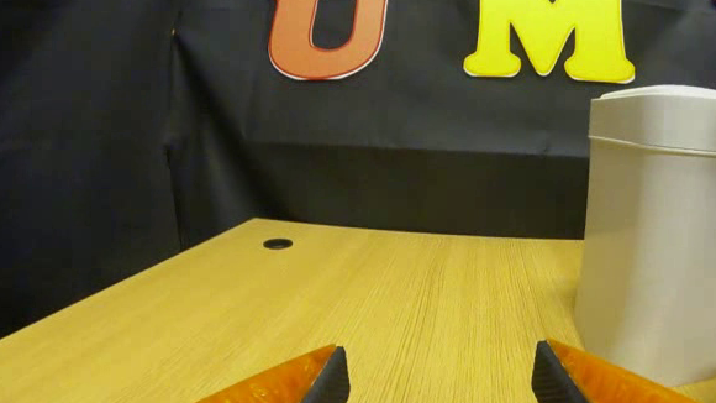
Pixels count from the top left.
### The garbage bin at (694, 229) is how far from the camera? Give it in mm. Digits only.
199

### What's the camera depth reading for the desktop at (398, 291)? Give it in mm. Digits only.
482

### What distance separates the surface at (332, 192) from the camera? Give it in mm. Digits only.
794

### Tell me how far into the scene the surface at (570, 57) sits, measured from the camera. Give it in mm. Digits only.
620

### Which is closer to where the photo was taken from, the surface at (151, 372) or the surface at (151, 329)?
surface at (151, 372)

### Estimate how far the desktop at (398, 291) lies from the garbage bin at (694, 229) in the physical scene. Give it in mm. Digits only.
352

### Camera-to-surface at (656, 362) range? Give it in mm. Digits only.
226

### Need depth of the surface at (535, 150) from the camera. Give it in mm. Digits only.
675

